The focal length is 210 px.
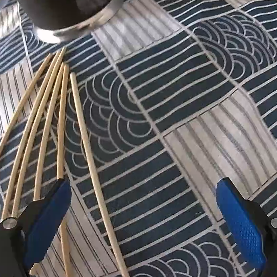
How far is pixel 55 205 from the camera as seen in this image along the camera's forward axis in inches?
3.72

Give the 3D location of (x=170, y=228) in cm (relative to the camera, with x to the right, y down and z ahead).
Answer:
(2.2, 6.2, 13.2)

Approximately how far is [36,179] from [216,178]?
13.7 centimetres

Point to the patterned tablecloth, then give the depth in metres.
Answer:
(243, 90), 0.149 metres

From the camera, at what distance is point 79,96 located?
0.169 meters

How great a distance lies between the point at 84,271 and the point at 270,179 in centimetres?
15.4

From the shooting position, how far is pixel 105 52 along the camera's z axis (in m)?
0.176

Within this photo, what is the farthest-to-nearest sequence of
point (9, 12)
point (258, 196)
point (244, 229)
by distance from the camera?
point (9, 12) → point (258, 196) → point (244, 229)

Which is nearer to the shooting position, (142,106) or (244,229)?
(244,229)

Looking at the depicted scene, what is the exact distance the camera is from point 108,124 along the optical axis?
15.8cm

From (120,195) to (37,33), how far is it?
0.656ft

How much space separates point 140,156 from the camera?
0.485 feet

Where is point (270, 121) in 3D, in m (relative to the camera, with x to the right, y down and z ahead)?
(0.103, -0.012, 0.139)

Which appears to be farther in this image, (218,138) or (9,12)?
(9,12)

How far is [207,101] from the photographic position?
151 millimetres

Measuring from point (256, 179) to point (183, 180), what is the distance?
55 mm

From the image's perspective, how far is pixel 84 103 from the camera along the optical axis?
0.546 feet

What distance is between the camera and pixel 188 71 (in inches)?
6.29
